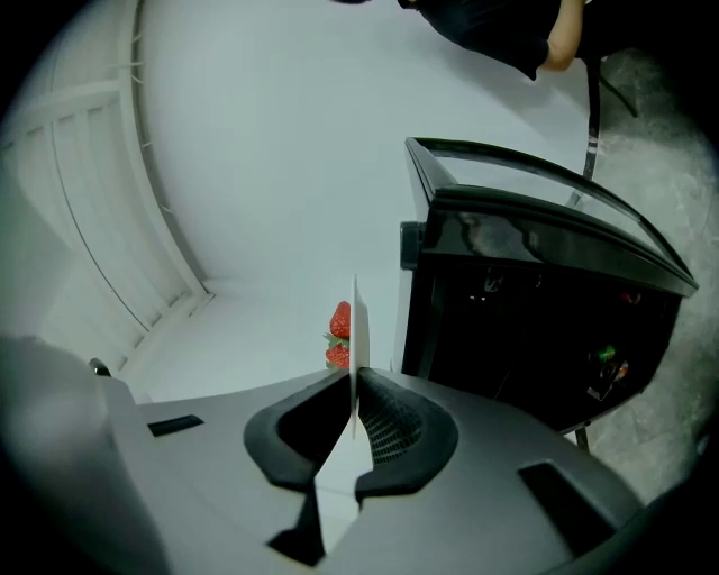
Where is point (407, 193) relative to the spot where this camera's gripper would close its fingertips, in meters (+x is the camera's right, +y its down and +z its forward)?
(0.220, -0.473, 0.587)

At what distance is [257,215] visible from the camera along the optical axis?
0.85 m

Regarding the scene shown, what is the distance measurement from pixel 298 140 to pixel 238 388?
4.045 feet

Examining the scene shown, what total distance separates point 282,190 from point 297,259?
408 mm

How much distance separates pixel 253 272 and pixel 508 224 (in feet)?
4.45

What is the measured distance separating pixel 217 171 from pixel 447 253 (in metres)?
1.23

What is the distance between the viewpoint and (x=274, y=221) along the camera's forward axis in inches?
34.04

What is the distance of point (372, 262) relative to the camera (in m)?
0.94

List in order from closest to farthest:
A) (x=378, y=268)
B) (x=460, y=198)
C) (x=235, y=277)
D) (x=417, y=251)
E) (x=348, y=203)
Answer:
(x=460, y=198) → (x=417, y=251) → (x=348, y=203) → (x=378, y=268) → (x=235, y=277)

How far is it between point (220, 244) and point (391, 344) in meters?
1.32

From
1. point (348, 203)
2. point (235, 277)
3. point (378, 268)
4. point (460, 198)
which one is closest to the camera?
point (460, 198)

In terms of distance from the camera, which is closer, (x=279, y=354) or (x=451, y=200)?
(x=451, y=200)

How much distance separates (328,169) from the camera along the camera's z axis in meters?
0.67

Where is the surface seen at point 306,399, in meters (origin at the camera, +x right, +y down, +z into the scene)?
(-0.024, 0.051, 0.067)

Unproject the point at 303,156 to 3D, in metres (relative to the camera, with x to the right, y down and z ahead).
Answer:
(-0.254, -0.595, 0.643)

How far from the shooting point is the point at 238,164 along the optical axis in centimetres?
67.0

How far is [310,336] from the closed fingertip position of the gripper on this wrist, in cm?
89.7

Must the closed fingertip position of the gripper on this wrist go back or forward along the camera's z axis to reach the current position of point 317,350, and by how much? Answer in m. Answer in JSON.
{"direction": "forward", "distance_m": 0.748}

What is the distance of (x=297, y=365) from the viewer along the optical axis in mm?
796

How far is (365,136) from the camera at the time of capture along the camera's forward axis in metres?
0.57

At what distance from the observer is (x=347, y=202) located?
0.76 metres

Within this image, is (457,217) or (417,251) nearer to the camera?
(457,217)

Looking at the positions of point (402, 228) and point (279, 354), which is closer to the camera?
point (402, 228)

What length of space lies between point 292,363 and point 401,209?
3.066ft

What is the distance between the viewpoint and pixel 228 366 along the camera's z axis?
78.9 centimetres

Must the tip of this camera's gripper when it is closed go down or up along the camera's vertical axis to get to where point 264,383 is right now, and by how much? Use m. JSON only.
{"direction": "down", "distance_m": 0.430}

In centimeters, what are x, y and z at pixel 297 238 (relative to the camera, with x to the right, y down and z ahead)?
(-35.5, -27.6, 91.5)
